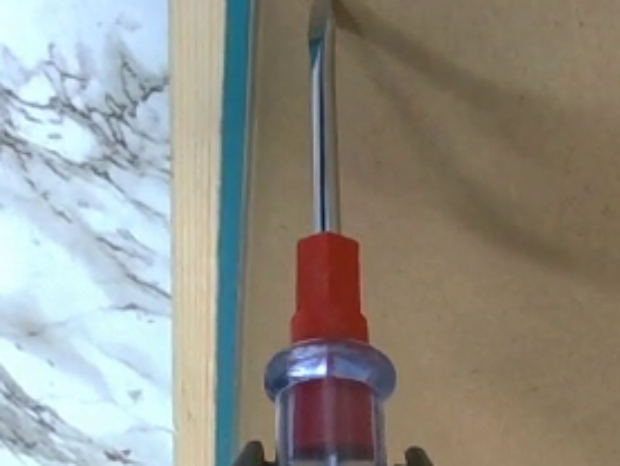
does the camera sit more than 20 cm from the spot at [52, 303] yes
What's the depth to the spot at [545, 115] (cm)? 17.0 cm
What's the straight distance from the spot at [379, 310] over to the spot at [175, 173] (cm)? 6.2 cm
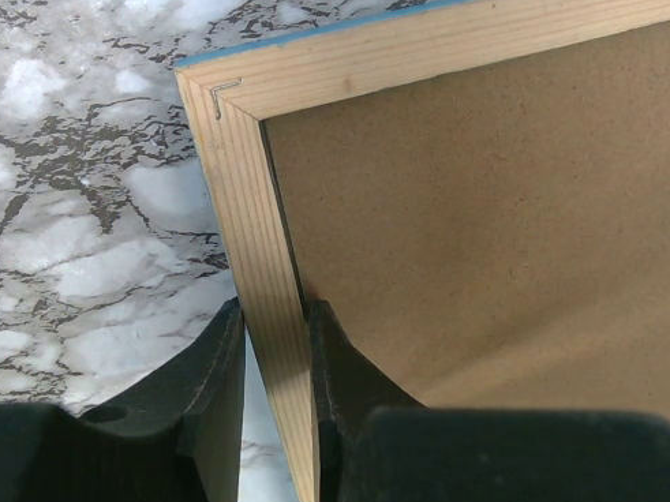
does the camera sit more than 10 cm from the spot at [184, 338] yes
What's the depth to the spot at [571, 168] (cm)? 15.1 cm
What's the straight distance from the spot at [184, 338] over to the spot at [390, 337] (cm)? 6.1 cm
